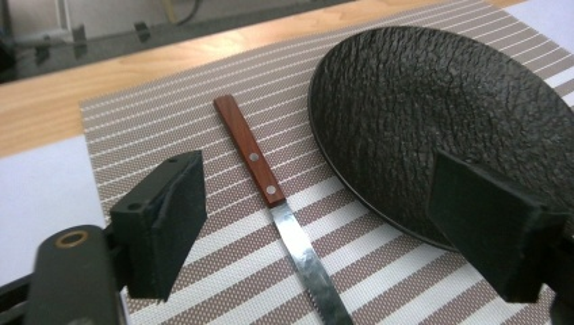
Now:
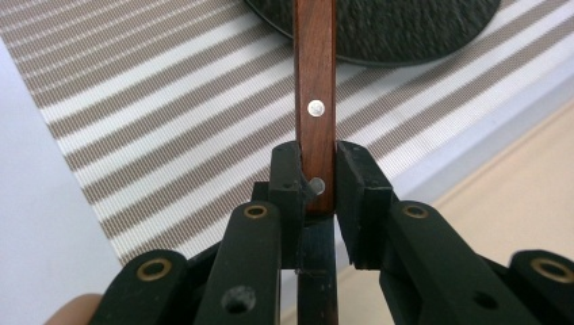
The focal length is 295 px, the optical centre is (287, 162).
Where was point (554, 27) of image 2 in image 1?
out of view
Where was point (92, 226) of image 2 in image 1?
out of view
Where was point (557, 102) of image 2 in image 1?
out of view
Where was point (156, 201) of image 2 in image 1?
out of view
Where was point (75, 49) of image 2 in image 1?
hidden
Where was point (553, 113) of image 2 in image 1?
out of view
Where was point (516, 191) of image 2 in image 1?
out of view
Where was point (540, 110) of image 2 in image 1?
out of view
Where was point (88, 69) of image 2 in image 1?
hidden
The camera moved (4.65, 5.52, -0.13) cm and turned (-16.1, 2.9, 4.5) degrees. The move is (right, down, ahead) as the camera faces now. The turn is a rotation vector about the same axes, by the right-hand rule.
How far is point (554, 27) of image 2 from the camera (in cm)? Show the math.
In image 1: out of view, so can't triangulate
Depth: about 22.8 cm
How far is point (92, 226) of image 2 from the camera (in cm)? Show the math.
In image 1: out of view, so can't triangulate
Depth: about 16.2 cm
